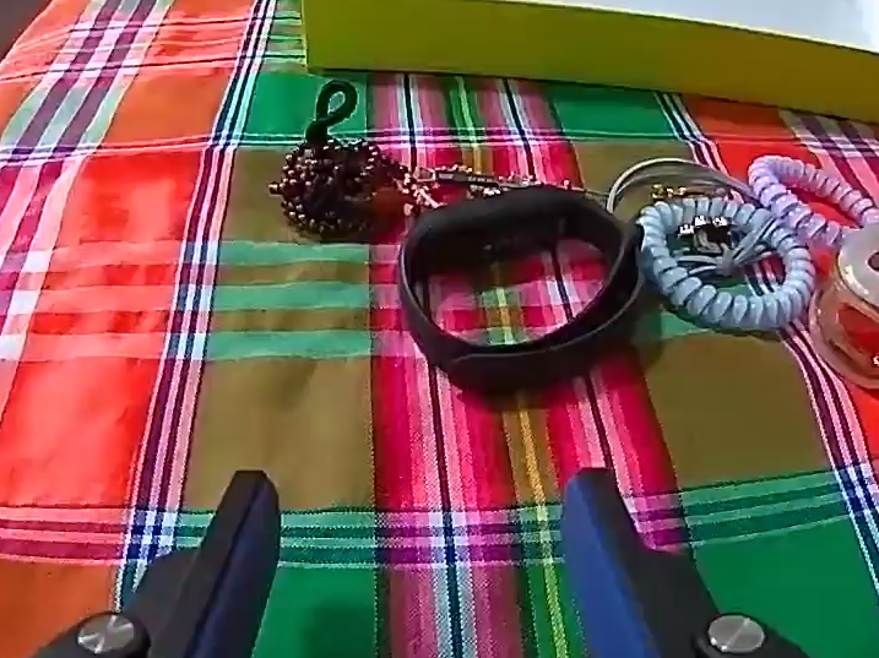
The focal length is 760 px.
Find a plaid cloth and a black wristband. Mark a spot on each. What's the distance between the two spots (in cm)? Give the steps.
Plaid cloth: pixel (91, 321), depth: about 18.8 cm
Black wristband: pixel (472, 233), depth: about 19.8 cm
Offset across the image: about 10.4 cm
Depth offset = 19.8 - 18.8 = 1.0 cm
Total distance = sqrt(offset across the image^2 + depth offset^2) = sqrt(10.4^2 + 1.0^2) = 10.4 cm
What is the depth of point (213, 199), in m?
0.22
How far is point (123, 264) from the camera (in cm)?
20.1
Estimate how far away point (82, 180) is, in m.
0.23
